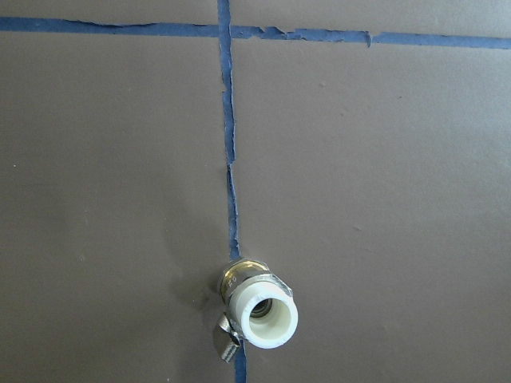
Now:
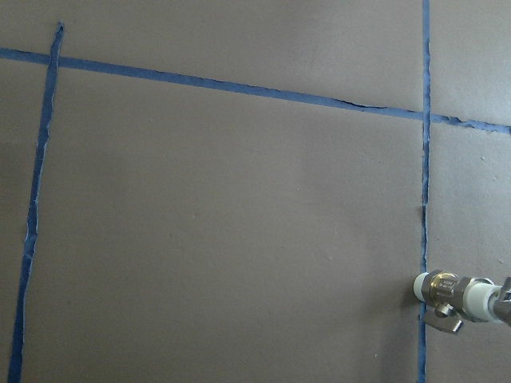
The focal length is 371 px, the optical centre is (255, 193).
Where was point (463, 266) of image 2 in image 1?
[297, 241]
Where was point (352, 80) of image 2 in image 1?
out of view
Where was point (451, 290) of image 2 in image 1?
[227, 295]
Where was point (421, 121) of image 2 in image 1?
[215, 39]
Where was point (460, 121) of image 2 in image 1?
[281, 32]
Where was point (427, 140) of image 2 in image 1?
[228, 67]
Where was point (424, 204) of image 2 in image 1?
[229, 163]
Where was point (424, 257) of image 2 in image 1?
[234, 237]
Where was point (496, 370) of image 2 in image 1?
[355, 372]
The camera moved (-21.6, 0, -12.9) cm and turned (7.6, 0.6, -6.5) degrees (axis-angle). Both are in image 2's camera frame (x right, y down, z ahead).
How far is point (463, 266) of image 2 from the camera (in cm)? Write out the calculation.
Match in image 1: (297, 241)
Lens distortion: small
With the camera's turn undone = (297, 241) rotated by (-7.6, -0.6, 6.5) degrees = (285, 296)
Shift in x = 285 - 463 = -178 px
Pixels from centre = 285 - 255 = 30 px
Depth = (focal length * move right - pixels from centre * move ahead) / shift = (371 * (-21.6) - 30 * (-12.9)) / (-178) = (-8013.6 - (-387)) / (-178) = -7626.6 / (-178) = 42.8 cm
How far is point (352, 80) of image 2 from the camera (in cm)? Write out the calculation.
Match in image 1: out of view, so can't triangulate
Depth ~ 41.7 cm
